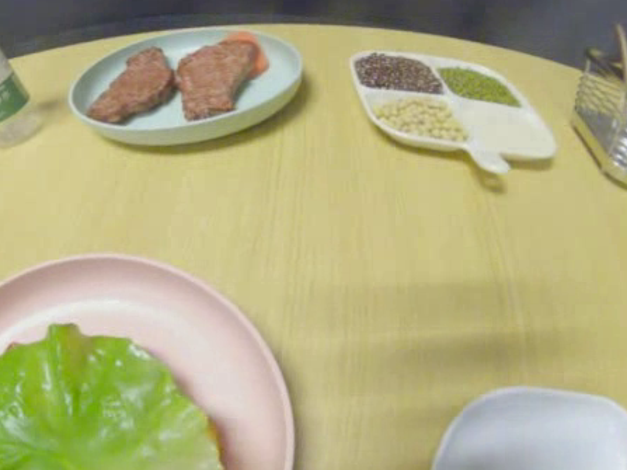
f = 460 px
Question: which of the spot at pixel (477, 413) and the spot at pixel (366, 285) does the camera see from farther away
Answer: The spot at pixel (366, 285)

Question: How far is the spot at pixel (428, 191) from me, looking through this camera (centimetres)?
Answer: 33.3 centimetres

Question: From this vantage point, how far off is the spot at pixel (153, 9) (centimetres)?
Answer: 62.5 centimetres

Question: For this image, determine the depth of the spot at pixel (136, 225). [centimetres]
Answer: 29.7 centimetres

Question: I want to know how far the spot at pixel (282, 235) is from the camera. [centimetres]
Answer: 29.4 centimetres

